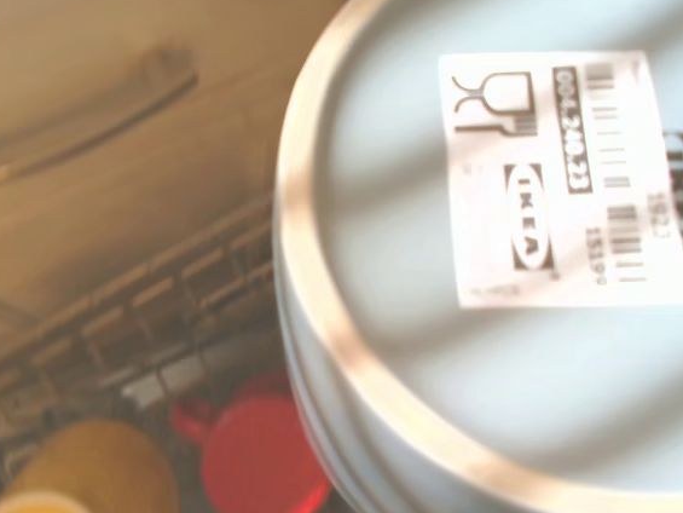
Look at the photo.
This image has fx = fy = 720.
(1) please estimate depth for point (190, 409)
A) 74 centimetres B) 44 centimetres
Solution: B) 44 centimetres
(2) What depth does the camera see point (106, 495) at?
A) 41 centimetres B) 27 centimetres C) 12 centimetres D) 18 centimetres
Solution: A) 41 centimetres
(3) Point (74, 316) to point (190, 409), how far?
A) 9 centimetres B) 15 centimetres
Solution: A) 9 centimetres
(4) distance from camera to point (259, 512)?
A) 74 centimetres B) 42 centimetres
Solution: B) 42 centimetres
